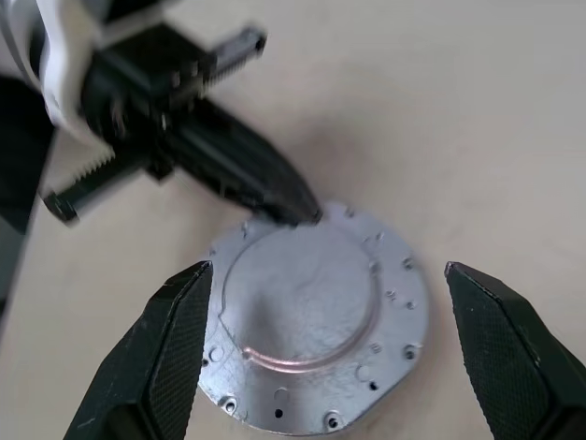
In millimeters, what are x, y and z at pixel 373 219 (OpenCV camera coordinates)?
(36, 0, 165)

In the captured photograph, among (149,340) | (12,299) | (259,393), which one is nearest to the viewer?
(149,340)

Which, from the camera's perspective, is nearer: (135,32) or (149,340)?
(149,340)

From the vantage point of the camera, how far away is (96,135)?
0.154 m

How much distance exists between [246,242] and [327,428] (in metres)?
0.076

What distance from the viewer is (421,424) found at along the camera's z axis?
0.133 metres

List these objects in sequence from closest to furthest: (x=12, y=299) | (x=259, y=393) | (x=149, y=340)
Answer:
(x=149, y=340) < (x=259, y=393) < (x=12, y=299)

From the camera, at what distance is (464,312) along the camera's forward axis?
0.092m

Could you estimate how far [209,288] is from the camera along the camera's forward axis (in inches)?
3.93

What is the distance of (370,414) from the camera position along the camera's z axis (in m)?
0.139

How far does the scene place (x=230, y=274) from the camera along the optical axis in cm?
15.1

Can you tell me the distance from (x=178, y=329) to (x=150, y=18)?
0.136 m

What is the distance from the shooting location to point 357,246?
154mm

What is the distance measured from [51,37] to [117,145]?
44 millimetres

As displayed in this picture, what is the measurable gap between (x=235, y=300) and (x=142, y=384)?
0.084m

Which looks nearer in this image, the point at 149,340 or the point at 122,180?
the point at 149,340

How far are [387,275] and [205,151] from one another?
0.088 metres

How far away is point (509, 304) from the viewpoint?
0.077 metres

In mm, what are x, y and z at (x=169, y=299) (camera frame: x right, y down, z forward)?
(-26, 17, 79)

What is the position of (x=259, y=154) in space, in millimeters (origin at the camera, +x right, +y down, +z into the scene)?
(-14, -27, 151)

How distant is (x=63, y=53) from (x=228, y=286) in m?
0.106

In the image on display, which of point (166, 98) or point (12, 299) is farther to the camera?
point (12, 299)

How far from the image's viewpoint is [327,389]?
0.127 meters
